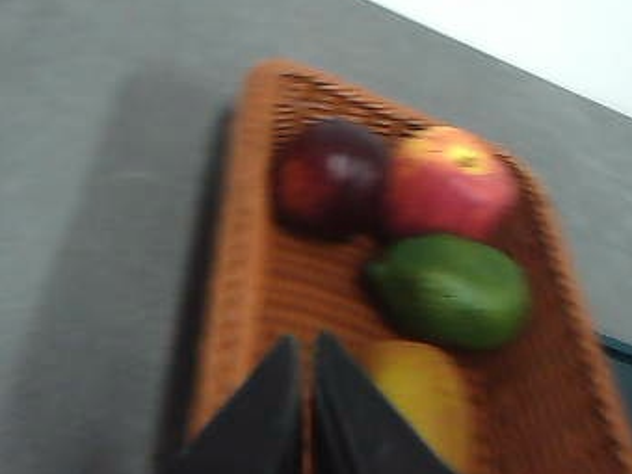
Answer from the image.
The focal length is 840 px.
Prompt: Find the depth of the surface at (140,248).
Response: Estimated at 409 millimeters.

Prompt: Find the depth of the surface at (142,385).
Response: Estimated at 356 millimeters.

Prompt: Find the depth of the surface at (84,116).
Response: Estimated at 459 millimeters.

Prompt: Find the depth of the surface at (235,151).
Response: Estimated at 399 millimeters.

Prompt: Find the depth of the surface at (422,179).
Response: Estimated at 444 millimeters.

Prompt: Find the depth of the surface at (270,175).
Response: Estimated at 447 millimeters.

